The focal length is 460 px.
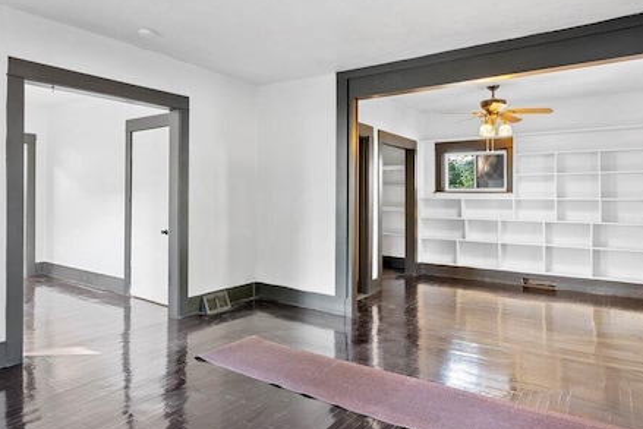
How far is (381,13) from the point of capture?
12.2 ft

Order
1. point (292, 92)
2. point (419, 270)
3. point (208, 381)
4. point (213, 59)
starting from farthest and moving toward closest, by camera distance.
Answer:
point (419, 270)
point (292, 92)
point (213, 59)
point (208, 381)

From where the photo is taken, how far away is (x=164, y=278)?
5.54 m

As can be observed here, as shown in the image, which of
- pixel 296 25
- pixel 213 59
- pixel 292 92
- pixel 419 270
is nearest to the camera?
pixel 296 25

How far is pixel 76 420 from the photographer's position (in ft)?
8.81

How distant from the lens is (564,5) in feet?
11.7

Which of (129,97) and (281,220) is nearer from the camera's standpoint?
(129,97)

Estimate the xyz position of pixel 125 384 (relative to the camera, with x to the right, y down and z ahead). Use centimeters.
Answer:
(-141, 121, 323)

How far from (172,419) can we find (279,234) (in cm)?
335

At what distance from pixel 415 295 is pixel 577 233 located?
8.92ft

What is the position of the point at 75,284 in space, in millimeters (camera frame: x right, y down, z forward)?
(-3693, 1053, 6729)

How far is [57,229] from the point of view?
721 centimetres

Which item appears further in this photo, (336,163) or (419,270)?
(419,270)

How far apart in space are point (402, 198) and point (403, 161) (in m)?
0.68

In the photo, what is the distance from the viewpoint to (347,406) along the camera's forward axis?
2.98 metres

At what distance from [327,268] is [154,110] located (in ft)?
9.58

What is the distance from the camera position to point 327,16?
3.75 metres

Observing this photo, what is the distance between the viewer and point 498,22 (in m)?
3.90

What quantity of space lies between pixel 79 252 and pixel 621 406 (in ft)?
22.3

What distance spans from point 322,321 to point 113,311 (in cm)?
246

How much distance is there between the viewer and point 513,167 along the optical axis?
7.34m

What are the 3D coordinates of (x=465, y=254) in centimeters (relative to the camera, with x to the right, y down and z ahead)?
(242, 67, 788)
